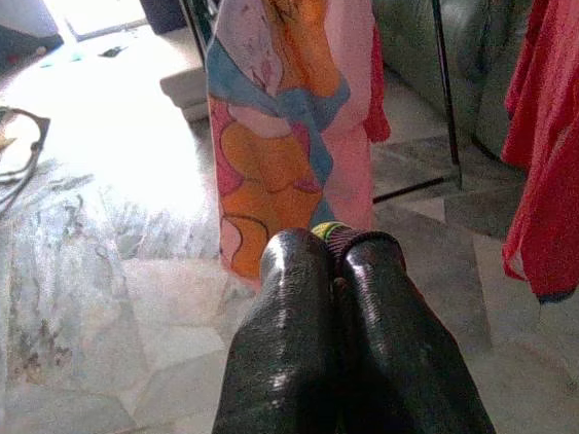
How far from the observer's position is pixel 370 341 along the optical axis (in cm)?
6.1

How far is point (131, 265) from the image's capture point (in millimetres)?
1108

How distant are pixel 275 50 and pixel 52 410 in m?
0.848

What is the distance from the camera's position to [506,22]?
0.912 meters

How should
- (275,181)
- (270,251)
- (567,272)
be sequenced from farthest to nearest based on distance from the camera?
(567,272), (275,181), (270,251)

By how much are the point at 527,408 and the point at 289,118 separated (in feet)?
2.173

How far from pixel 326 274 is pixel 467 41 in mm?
1129

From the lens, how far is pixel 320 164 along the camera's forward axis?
499 millimetres

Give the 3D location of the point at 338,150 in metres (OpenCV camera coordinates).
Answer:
(0.063, -0.084, 0.533)

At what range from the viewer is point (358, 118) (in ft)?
1.788

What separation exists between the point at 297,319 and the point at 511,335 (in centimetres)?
89.1

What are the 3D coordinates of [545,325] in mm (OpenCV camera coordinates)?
(513, 217, 809)

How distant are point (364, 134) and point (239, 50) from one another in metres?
0.253

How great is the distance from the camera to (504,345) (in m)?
0.796

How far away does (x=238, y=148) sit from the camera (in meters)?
0.399

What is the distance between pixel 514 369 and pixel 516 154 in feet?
1.322

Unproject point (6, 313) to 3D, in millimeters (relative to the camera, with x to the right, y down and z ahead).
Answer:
(-703, 240, 1054)

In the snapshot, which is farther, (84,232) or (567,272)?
(84,232)

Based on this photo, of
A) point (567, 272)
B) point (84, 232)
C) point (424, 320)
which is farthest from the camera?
point (84, 232)

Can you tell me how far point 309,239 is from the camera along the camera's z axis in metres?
0.084

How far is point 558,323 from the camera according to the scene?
808 millimetres

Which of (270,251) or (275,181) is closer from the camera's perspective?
(270,251)

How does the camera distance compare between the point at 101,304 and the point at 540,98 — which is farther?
the point at 101,304
